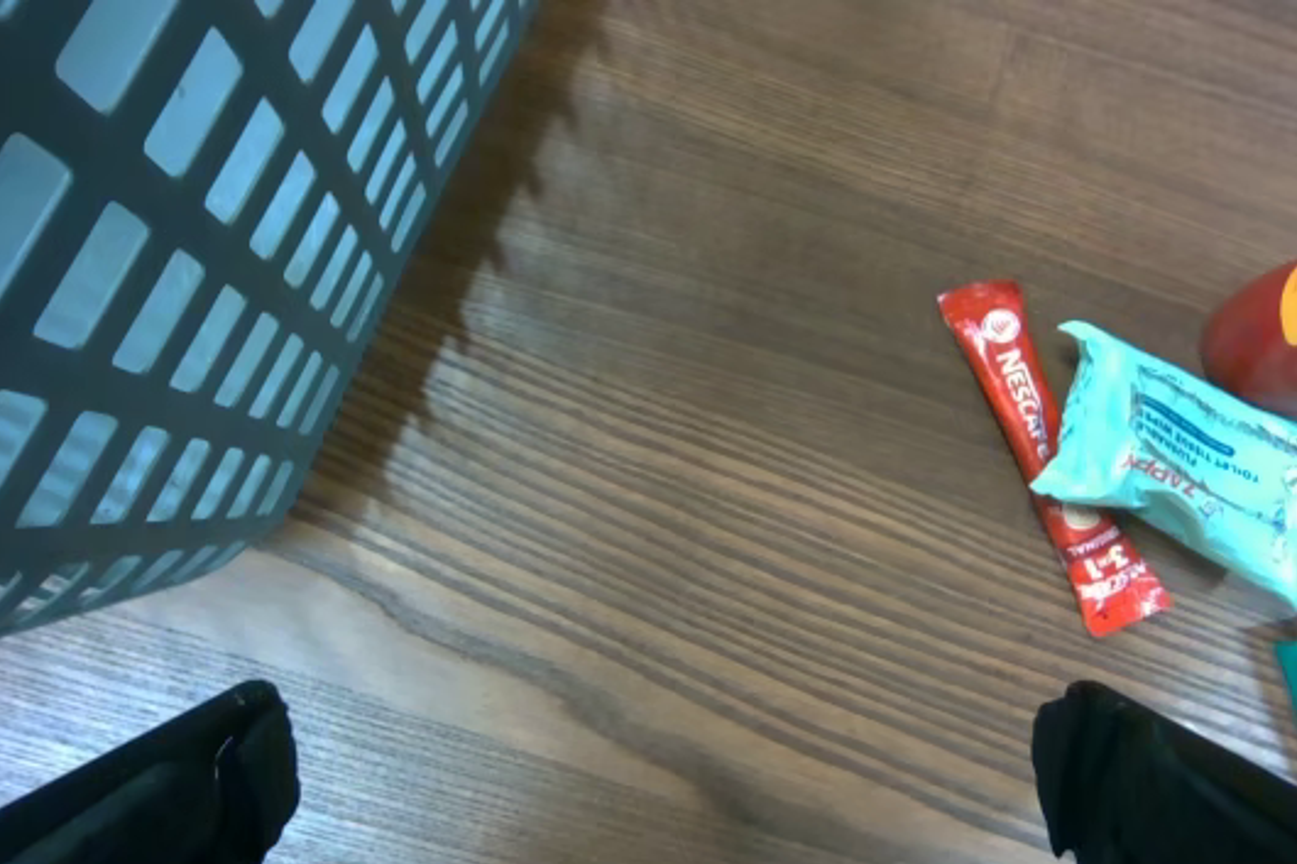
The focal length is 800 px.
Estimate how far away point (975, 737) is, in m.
0.316
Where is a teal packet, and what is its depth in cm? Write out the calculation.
Location: (1173, 454)
Opposite edges: (1160, 527), (1222, 391)
Span in pixels = √((1222 − 1160)² + (527 − 391)²) = 149 px
Physical span ≈ 6.1 cm
Depth = focal length × physical span / span in pixels = 800 × 6.1 / 149 = 32.8 cm
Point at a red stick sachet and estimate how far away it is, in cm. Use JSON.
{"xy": [1119, 588], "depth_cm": 31.7}
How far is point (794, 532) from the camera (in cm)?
32.4
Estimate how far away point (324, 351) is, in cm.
27.7
